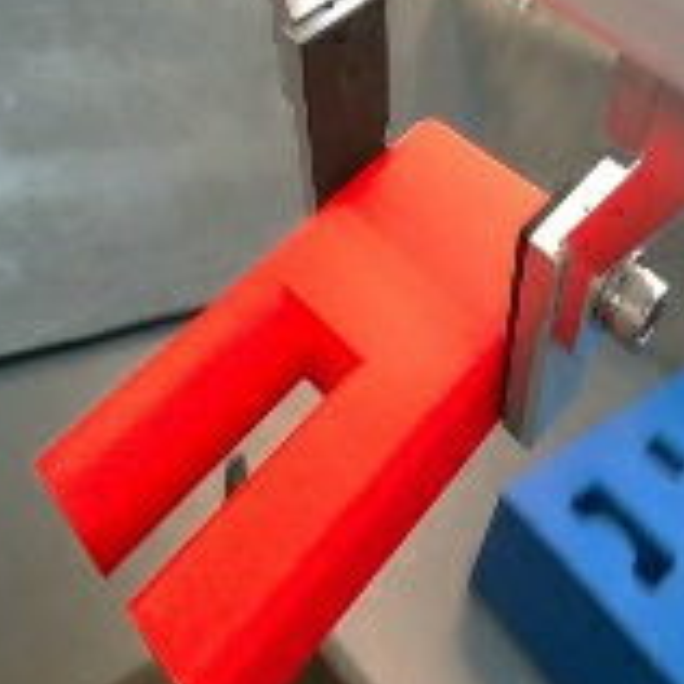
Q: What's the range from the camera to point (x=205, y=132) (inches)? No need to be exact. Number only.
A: 18
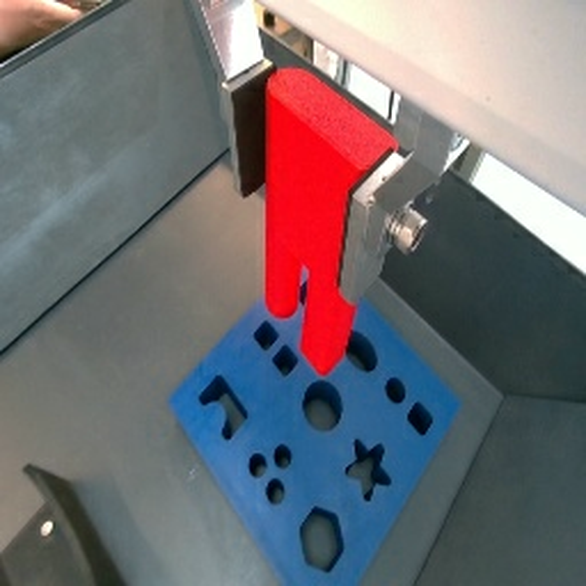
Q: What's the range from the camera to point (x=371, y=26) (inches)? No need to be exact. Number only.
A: 3
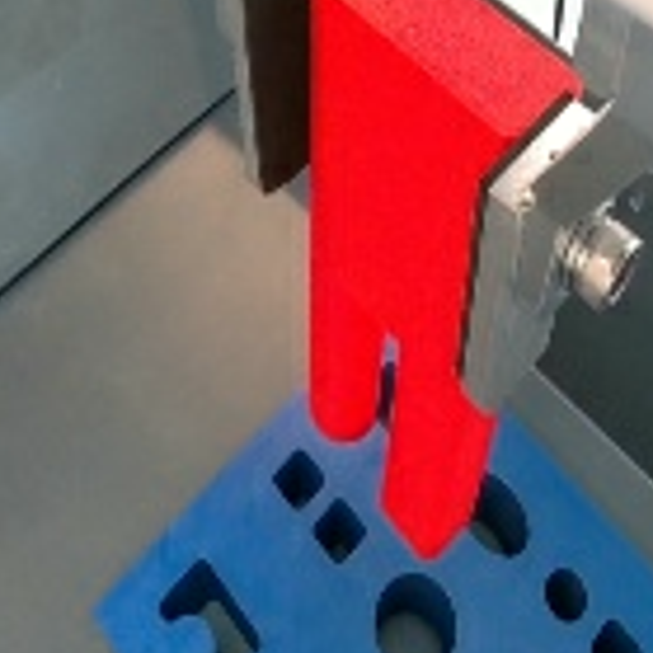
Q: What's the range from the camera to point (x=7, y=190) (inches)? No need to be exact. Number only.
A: 21
